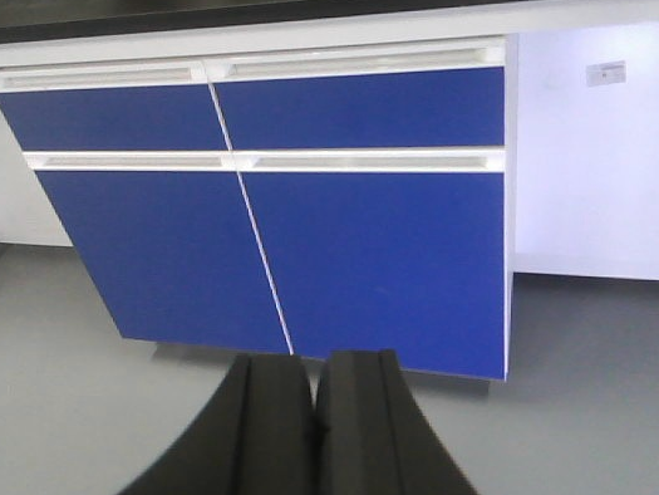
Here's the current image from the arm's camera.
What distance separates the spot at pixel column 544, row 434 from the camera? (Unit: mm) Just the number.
1094
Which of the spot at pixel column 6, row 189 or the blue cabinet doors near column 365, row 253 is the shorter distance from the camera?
blue cabinet doors near column 365, row 253
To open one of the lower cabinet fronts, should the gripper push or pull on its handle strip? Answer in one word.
Pull
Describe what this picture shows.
A dark gripper points toward a white-framed cabinet with blue drawer and door fronts, standing over a plain grey floor.
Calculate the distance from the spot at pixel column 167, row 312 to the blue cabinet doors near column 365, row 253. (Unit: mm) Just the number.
463
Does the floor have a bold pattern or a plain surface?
The floor looks plain, with no bold pattern.
